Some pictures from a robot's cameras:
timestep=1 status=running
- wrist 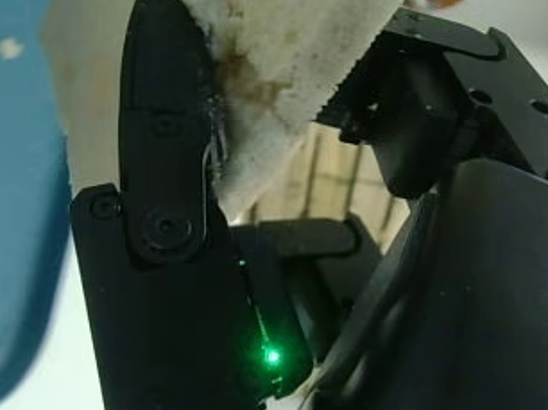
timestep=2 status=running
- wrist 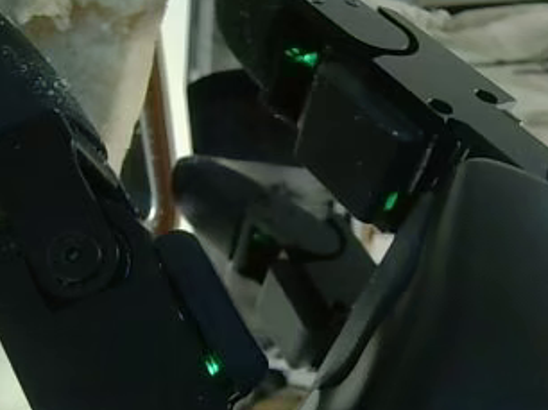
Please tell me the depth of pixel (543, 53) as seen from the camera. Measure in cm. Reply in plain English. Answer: That's 116.8 centimetres.
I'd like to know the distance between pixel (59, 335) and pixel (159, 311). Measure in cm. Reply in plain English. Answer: 1.4 centimetres or so.
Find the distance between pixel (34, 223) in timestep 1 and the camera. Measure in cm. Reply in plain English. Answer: Somewhere near 23.4 centimetres.
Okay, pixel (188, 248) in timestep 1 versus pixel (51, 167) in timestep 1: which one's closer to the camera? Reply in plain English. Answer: I'd say pixel (188, 248) in timestep 1.
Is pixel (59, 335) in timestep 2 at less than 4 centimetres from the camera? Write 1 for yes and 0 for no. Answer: 0
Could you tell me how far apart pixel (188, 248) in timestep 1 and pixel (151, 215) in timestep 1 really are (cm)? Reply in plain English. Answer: I get 0.7 centimetres.
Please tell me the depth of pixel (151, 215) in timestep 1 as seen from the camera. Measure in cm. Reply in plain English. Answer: Pixel (151, 215) in timestep 1 sits about 7.8 centimetres away.
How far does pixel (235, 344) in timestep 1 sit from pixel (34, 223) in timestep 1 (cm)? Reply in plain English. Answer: approx 18.8 centimetres
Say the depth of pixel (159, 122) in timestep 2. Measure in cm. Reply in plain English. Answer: I'd estimate 19.7 centimetres.
